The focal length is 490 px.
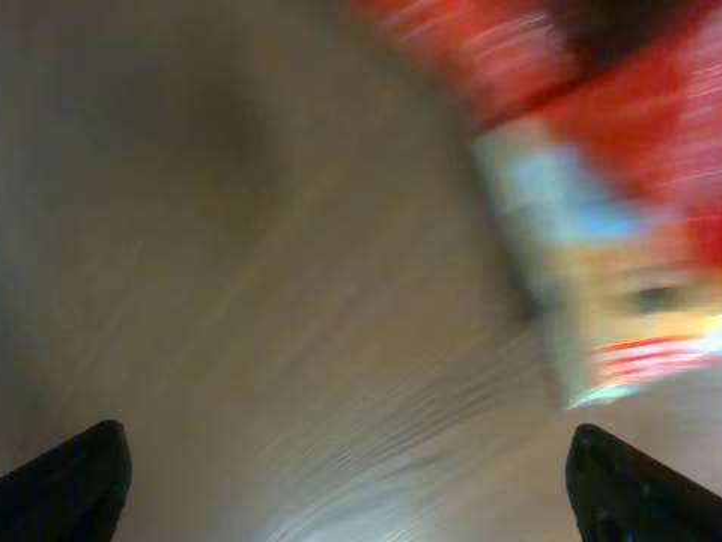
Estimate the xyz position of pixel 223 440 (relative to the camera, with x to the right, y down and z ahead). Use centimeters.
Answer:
(-8.3, 10.2, 29.0)

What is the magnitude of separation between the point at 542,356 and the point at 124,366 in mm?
236

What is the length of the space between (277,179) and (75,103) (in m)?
0.114

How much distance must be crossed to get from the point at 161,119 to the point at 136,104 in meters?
0.015

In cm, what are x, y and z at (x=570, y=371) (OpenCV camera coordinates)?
(9.5, 4.5, 22.4)

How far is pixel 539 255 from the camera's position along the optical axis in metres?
0.209

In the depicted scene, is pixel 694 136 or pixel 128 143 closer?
pixel 694 136

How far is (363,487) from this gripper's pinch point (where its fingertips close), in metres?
0.201

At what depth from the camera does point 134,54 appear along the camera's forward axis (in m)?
0.225

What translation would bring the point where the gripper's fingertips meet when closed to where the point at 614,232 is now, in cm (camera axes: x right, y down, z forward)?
(8.8, -4.7, 7.1)

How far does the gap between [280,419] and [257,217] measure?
0.380ft

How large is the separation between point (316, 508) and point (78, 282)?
19.3cm

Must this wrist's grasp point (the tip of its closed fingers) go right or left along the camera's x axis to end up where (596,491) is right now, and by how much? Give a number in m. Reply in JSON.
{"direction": "right", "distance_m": 0.044}

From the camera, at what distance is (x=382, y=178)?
0.713ft

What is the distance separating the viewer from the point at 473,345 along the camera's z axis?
233 mm

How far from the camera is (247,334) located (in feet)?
0.857

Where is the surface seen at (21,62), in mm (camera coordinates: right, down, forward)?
(-173, -106, 240)

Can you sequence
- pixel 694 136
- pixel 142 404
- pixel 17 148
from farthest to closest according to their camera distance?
1. pixel 142 404
2. pixel 17 148
3. pixel 694 136

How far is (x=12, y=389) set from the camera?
1.056 ft

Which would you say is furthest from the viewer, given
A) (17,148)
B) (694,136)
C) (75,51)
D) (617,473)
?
(17,148)

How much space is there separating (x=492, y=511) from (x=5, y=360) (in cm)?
31.8

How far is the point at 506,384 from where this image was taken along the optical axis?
9.25 inches

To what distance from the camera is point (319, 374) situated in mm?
259

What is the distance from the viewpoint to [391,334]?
0.790ft

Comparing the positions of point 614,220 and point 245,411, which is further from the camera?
point 245,411

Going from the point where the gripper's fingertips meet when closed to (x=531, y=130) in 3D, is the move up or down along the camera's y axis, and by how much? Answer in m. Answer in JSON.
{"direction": "up", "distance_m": 0.084}

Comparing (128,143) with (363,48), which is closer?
(363,48)
